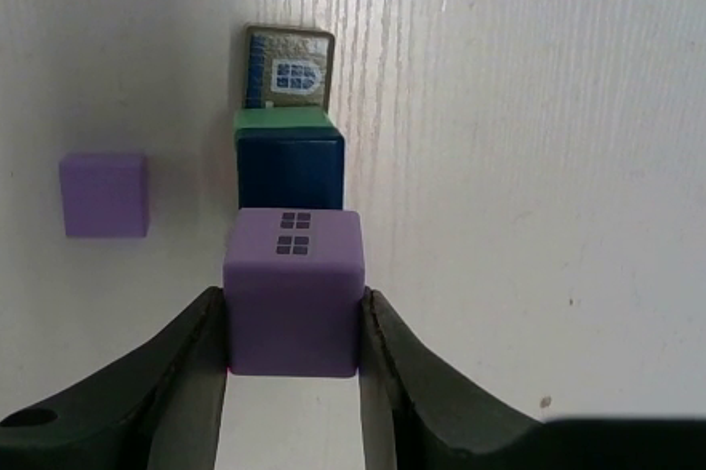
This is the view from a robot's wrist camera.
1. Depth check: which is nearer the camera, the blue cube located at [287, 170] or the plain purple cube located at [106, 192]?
the blue cube
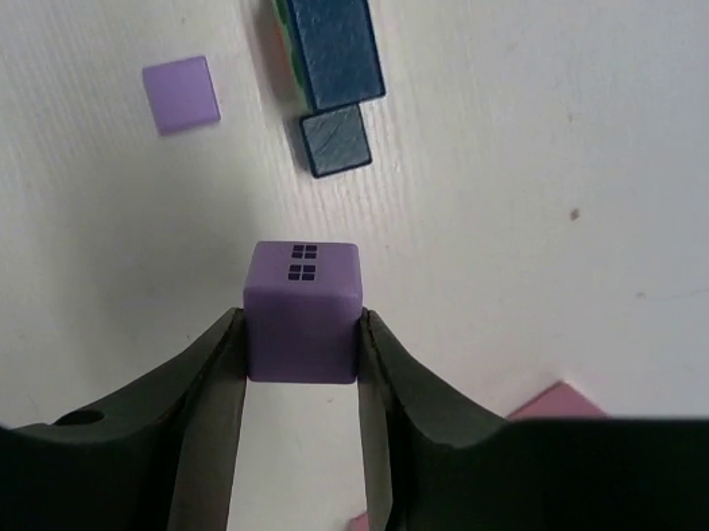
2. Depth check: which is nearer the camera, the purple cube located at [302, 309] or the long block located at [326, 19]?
the purple cube
